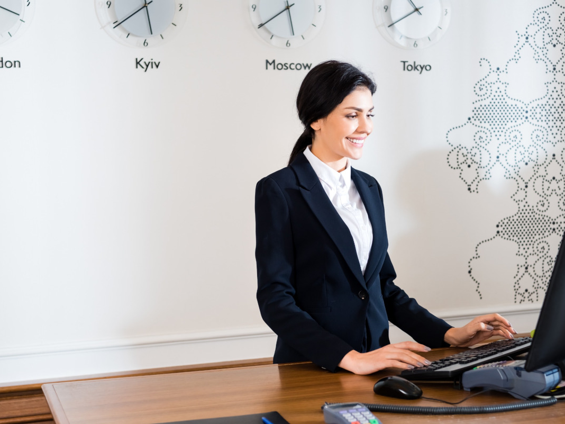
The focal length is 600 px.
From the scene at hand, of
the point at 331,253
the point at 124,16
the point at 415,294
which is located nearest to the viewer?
the point at 331,253

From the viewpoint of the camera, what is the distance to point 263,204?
1795 millimetres

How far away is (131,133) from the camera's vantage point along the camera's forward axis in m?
2.93

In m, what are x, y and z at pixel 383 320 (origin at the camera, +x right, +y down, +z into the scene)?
(0.32, 0.34, 1.89)

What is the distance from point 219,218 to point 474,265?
1.52 metres

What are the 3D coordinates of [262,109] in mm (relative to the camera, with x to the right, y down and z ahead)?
(-106, -531, 3105)

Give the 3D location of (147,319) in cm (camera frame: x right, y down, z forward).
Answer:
(-67, 54, 298)

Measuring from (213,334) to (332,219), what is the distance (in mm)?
1489

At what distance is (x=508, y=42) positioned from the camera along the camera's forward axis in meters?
3.41

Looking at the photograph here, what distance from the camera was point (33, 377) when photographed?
112 inches

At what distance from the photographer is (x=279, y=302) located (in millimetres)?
1688

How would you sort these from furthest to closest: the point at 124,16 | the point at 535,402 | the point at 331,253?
1. the point at 124,16
2. the point at 331,253
3. the point at 535,402

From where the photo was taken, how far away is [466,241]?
3.45m

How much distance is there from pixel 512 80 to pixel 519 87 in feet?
0.19

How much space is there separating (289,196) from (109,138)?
4.67 ft

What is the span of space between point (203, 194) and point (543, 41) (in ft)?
7.04

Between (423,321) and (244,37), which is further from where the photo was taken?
(244,37)

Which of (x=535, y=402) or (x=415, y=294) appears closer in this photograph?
(x=535, y=402)

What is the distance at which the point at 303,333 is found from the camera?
1627 mm

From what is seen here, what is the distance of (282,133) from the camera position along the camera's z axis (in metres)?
3.15

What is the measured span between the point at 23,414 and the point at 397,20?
2.78m

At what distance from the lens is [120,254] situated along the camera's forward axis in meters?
2.93

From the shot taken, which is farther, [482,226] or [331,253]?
[482,226]
